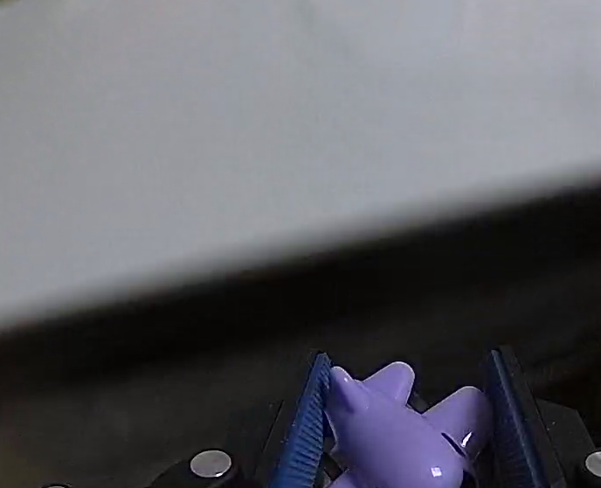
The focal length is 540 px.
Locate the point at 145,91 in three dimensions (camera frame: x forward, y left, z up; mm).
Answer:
(237, 74, 69)

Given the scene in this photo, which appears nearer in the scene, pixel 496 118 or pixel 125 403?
pixel 496 118

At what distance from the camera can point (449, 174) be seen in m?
0.182

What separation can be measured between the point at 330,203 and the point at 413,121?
49 mm

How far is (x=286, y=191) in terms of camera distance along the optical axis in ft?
0.619

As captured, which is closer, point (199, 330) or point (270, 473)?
point (270, 473)

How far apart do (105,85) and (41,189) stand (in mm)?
64

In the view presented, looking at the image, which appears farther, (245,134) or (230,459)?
(245,134)

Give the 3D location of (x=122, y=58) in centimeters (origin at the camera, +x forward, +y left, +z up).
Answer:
(25.7, 9.5, 9.3)

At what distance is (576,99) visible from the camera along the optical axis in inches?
7.60

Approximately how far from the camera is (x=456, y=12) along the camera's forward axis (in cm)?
23.6

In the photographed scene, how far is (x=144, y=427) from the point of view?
297 mm

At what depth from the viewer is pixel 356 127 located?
20.1 cm

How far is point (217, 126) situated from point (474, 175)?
10.4cm

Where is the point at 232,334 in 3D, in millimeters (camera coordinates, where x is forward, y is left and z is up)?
(218, 28, -37)

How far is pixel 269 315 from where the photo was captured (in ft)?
0.680

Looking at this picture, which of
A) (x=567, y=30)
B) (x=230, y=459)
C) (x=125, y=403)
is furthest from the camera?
(x=125, y=403)

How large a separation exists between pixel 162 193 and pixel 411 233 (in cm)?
9.4

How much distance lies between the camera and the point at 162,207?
195 mm

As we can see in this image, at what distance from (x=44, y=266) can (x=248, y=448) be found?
0.139 meters

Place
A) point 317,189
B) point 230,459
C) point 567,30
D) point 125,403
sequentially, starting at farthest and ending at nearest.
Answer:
point 125,403 > point 567,30 > point 317,189 > point 230,459

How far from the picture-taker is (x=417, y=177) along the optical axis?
0.600ft

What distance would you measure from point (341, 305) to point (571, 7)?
19.0 centimetres
